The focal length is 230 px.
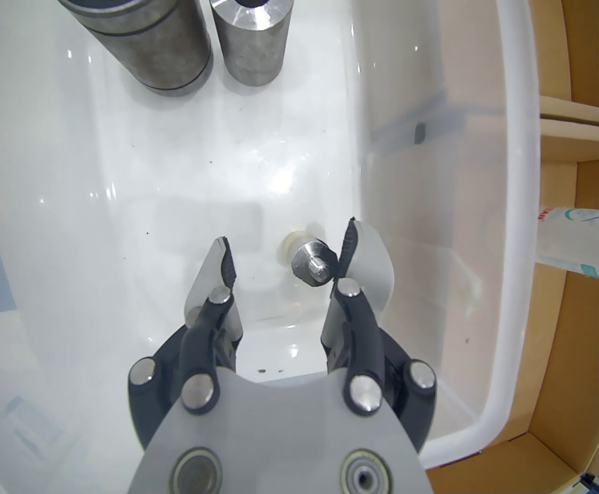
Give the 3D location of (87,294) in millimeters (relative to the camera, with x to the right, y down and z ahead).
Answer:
(-125, 36, 131)

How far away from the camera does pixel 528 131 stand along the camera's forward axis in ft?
0.21

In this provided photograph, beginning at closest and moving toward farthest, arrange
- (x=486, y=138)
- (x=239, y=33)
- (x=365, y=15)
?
(x=486, y=138)
(x=239, y=33)
(x=365, y=15)

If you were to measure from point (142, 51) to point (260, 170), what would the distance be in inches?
3.23

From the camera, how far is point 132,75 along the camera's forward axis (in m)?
0.12

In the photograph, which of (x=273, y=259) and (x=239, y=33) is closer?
(x=239, y=33)

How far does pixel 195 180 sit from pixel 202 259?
2.09 inches

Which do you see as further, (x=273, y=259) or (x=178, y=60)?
(x=273, y=259)

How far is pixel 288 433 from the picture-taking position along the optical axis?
4.9cm

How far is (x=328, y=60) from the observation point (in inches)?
5.65

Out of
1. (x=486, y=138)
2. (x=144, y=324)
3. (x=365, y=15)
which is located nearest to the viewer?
(x=486, y=138)

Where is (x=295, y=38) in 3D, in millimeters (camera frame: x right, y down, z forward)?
(2, -129, 139)

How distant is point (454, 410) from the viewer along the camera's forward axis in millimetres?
93

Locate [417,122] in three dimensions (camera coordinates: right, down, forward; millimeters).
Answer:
(61, -56, 105)

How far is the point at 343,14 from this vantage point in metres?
0.14

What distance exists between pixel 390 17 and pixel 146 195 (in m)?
0.17

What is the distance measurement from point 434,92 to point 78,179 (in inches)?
7.64

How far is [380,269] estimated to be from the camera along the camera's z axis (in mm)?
98

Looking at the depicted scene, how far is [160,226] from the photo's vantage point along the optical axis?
0.480 ft

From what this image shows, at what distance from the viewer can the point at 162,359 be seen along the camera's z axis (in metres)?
0.07

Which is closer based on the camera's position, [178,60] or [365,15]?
[178,60]

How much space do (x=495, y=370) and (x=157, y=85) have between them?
21.5cm

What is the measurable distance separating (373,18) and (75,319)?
0.824ft
